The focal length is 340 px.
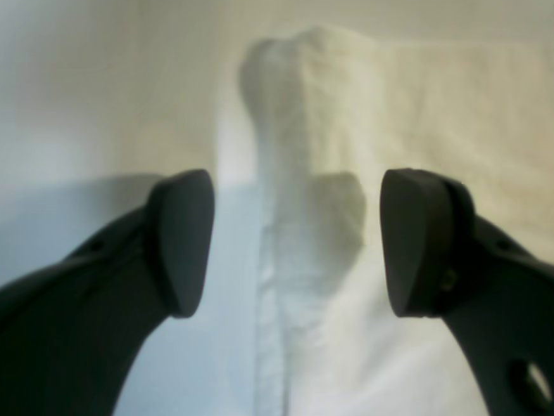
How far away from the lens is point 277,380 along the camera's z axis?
0.128 meters

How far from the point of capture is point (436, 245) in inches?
2.93

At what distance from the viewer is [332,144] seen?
5.14 inches

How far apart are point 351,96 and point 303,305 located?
0.082m

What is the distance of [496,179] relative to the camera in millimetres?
134

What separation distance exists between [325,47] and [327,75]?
1.1 cm

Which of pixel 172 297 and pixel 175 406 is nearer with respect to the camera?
pixel 172 297

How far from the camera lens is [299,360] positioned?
128mm

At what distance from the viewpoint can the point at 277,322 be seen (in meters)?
0.128

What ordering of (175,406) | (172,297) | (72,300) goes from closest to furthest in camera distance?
(72,300) < (172,297) < (175,406)

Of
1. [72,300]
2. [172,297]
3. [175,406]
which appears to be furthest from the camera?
[175,406]

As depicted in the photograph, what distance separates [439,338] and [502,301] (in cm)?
7.5

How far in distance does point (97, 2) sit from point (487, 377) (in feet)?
0.546

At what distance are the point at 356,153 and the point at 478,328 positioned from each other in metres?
0.076

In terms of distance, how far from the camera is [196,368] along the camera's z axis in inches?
4.98

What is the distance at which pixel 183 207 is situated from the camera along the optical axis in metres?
0.094

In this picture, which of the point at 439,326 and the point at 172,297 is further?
the point at 439,326

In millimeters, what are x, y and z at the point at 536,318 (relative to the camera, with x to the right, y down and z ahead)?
(48, 20, 59)

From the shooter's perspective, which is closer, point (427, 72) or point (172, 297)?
point (172, 297)

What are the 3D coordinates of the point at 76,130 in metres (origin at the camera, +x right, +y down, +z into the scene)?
(-0.070, -0.027, 0.127)

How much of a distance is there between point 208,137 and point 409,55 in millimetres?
86

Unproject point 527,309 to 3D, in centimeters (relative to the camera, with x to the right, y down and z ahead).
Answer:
(4.7, 1.9, 6.1)

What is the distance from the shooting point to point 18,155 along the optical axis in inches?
4.95
